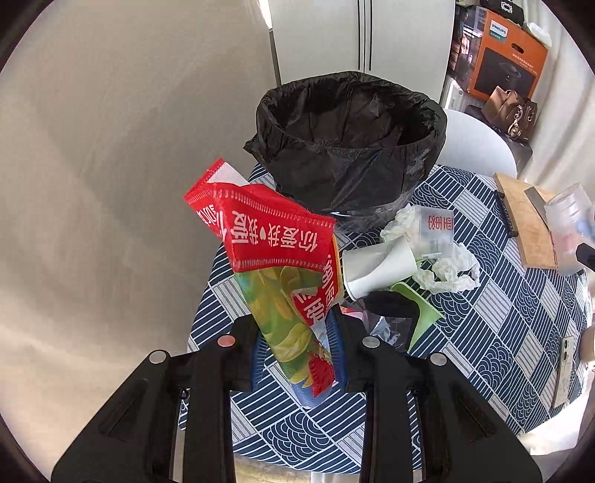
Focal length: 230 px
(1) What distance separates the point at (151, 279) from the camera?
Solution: 17.1 inches, roughly.
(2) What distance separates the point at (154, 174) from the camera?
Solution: 16.4 inches, roughly.
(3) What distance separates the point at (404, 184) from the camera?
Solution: 9.7 inches, roughly.
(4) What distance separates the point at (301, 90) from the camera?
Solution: 12.6 inches, roughly.
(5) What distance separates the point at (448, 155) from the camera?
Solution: 20.3 inches, roughly.
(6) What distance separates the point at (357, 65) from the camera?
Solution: 38.1 inches, roughly.
